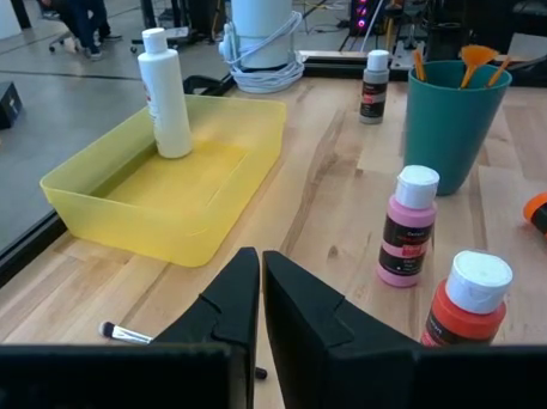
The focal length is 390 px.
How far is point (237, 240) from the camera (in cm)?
38.6
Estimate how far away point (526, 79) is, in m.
0.635
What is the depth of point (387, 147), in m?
0.498
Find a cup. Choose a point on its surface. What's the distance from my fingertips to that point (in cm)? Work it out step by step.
Where the fingertips would meet: pixel (259, 265), depth ≈ 11.0 cm
Cup: pixel (450, 111), depth ≈ 35.4 cm
Forward = object depth − fingertip depth = 35.4 − 11.0 = 24.4 cm
Right of the fingertips ≈ 19.9 cm
Down from the fingertips ≈ -9.8 cm
Distance = √(forward² + right² + down²) = √(24.4² + 19.9² + (-9.8)²) = 33.0 cm
